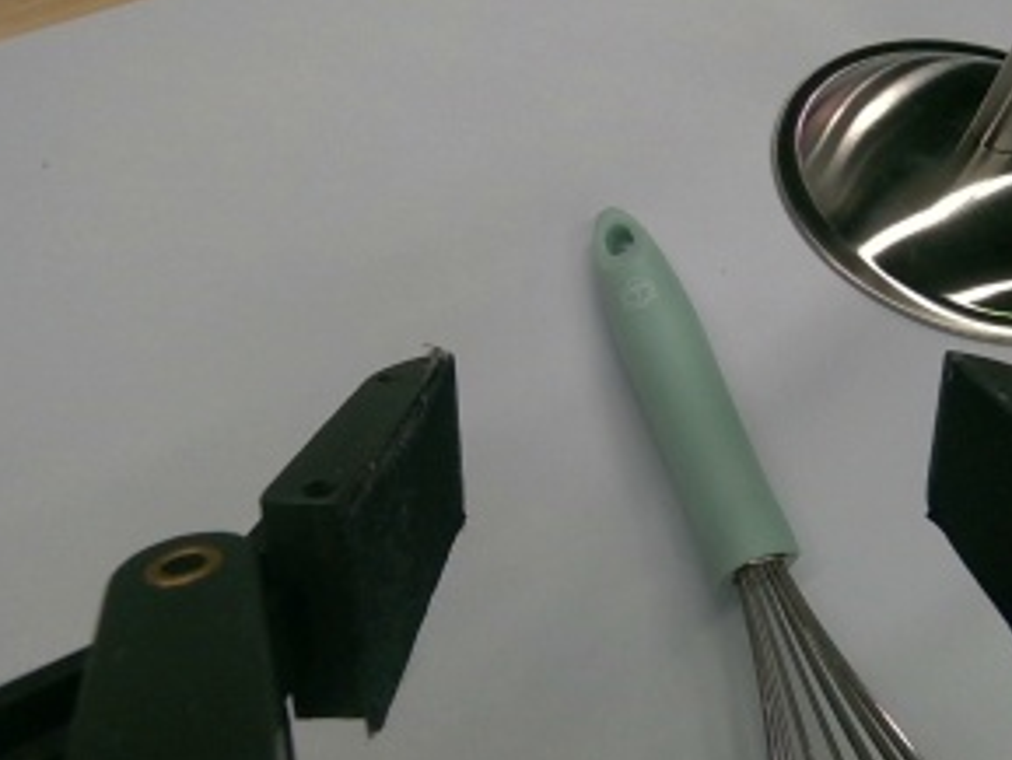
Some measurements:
How wide is the teal handle from the gripper's point of view? Roughly is fine. Write numbers in words. Two centimetres
